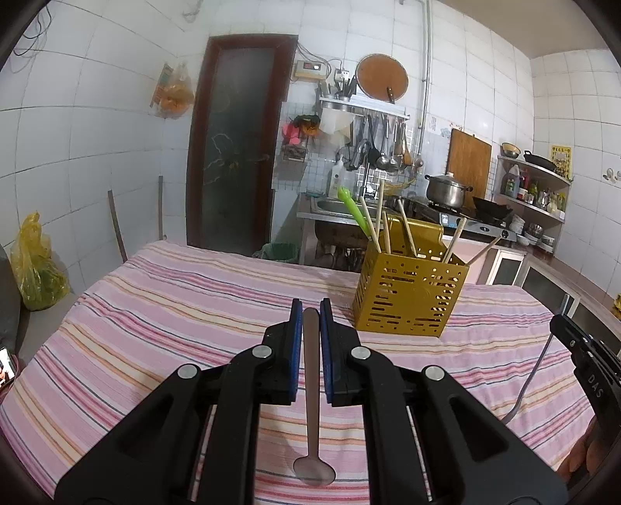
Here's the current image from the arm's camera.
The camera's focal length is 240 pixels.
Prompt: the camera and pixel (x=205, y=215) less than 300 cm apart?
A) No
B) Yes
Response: B

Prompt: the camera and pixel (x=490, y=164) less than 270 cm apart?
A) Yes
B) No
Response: A

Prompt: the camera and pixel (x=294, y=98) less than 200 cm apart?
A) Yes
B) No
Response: A

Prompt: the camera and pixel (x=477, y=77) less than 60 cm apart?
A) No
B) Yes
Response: A

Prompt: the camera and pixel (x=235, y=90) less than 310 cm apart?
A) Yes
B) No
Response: A

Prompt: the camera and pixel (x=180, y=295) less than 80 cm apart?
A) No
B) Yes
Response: B

